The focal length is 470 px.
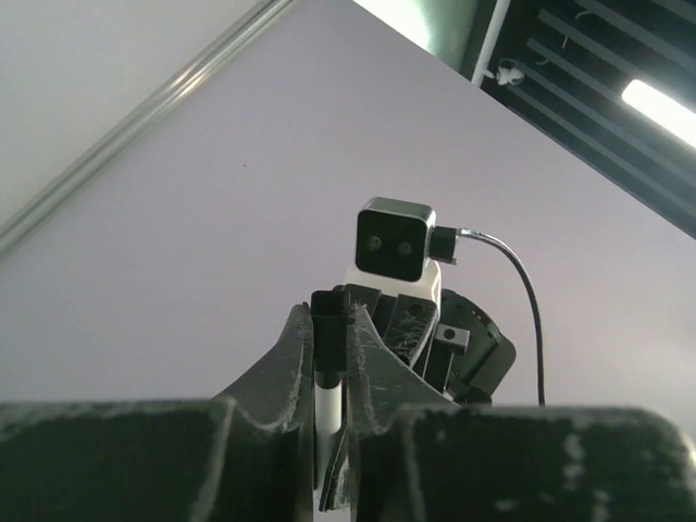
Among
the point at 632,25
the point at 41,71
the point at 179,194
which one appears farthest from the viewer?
the point at 632,25

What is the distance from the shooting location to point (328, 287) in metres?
0.710

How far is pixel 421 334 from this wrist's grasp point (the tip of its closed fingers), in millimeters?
93

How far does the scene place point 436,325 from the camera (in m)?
0.249

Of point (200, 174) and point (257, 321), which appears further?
point (200, 174)

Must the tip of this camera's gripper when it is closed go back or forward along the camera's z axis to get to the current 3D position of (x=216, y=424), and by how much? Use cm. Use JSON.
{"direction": "back", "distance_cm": 11.6}

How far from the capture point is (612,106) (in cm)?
209.0

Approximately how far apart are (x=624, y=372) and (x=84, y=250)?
834 mm

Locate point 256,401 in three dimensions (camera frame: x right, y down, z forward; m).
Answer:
(-0.016, 0.024, 0.078)

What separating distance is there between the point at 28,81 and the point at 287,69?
1.308 ft

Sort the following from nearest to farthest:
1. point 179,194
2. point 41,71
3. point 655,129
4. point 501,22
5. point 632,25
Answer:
point 41,71, point 179,194, point 632,25, point 655,129, point 501,22

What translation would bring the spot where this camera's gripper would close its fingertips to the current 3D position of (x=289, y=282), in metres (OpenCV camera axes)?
(-0.084, 0.014, 0.564)

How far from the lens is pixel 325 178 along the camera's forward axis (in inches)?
30.05

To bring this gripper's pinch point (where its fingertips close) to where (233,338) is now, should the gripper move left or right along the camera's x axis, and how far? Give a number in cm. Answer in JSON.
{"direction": "left", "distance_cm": 16.6}

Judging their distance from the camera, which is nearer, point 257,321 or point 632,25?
point 257,321

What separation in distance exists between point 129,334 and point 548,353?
2.023ft

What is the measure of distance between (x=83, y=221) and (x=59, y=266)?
0.267ft

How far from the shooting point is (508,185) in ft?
2.479

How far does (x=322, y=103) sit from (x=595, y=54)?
5.821 ft

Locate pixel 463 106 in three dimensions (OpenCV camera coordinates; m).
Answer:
(0.197, -0.264, 0.801)

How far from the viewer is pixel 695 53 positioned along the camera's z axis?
1704 millimetres

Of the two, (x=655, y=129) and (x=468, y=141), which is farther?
(x=655, y=129)

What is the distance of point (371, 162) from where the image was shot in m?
0.771

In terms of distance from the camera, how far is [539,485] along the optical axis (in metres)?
0.031

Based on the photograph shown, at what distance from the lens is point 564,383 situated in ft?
2.178

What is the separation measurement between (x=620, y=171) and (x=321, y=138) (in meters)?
2.047

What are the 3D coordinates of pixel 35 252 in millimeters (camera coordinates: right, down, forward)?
(-499, -13, 730)
